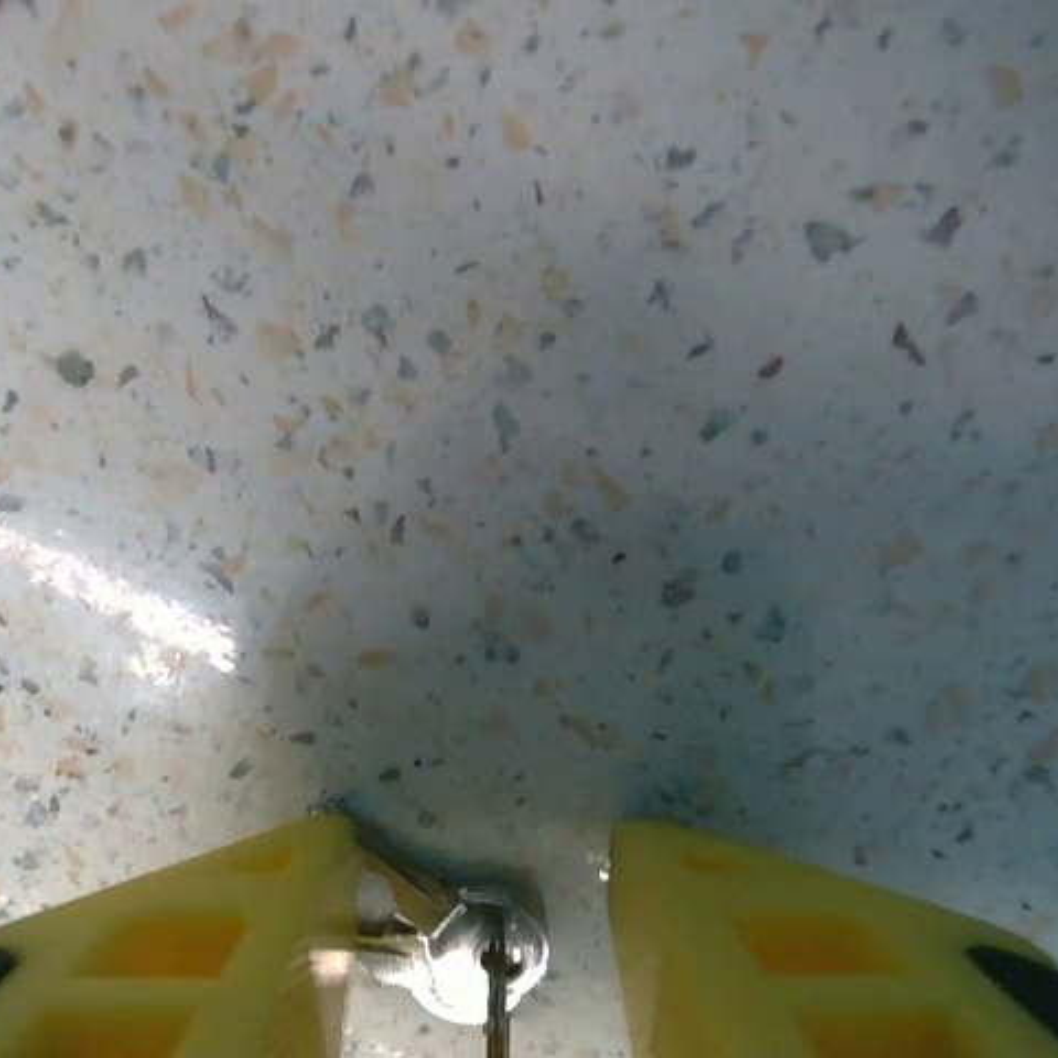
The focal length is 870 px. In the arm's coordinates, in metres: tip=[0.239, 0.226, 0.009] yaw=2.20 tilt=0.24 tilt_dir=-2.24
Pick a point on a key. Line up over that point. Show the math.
Key: at (472, 937)
Going straight down, the gripper lands at: (483, 853)
Error right in the picture ≈ -0.001 m
Error up in the picture ≈ -0.009 m
Picture right, in the arm's axes = (cos(yaw), sin(yaw)) = (cos(2.20), sin(2.20)) = (-0.589, 0.808)
Picture up, in the arm's axes = (-sin(yaw), cos(yaw)) = (-0.808, -0.589)
Move = error right · picture right + error up · picture up = -0.001 · (-0.589, 0.808) + (-0.009) · (-0.808, -0.589) = (0.008, 0.004) m
Goal = tip + move = (0.239, 0.226) + (0.008, 0.004) = (0.247, 0.230) m
Length of the move = √(0.008² + 0.004²) = 0.009 m
Lined up already (within 0.02 m)? 0.009 < 0.02, so yes
